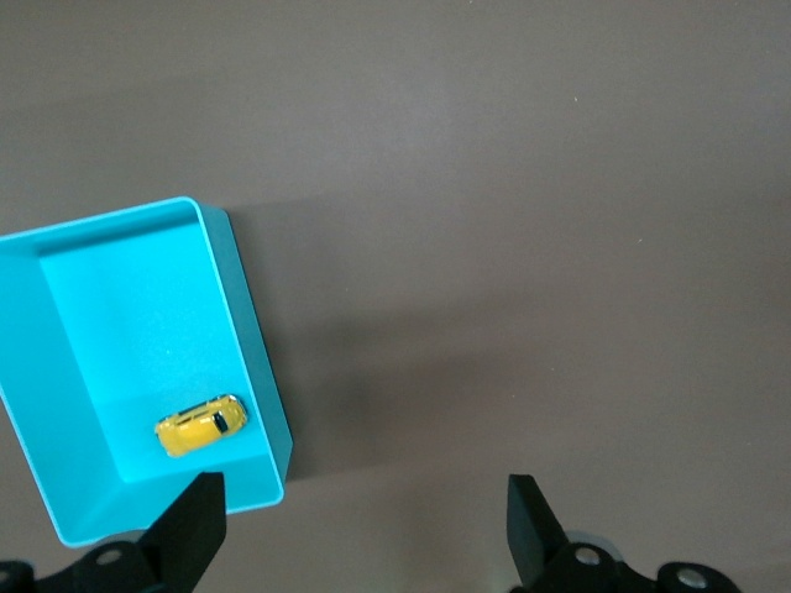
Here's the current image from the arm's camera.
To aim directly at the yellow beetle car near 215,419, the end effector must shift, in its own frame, down.
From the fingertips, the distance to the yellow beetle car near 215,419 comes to 0.41 m.
